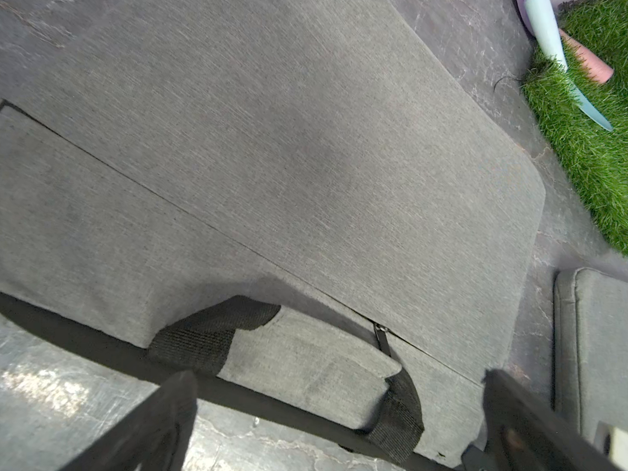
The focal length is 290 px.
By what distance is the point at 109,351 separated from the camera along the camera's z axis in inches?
6.89

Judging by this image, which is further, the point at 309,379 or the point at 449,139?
the point at 449,139

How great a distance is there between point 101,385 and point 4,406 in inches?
1.58

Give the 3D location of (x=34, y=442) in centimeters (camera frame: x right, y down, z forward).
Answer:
(-14.6, 10.2, 16.4)

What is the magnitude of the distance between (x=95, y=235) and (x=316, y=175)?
13.6 cm

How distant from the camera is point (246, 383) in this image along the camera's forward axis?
0.650 ft

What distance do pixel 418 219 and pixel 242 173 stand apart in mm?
148

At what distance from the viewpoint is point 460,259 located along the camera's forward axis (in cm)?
27.0

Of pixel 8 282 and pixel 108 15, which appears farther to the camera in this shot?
pixel 108 15

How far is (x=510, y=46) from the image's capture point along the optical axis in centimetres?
35.9

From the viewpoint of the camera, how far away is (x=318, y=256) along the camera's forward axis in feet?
0.663

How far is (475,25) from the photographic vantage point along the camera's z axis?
0.329m

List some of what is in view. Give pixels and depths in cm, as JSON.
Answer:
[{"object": "grey laptop bag", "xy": [274, 150], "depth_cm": 19.9}]

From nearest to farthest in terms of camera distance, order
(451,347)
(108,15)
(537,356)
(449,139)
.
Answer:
1. (108,15)
2. (451,347)
3. (449,139)
4. (537,356)

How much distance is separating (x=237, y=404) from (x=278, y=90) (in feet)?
0.670

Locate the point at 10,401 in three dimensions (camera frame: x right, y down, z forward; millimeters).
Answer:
(-156, 80, 160)

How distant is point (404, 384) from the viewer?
22.1 centimetres

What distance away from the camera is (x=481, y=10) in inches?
13.23
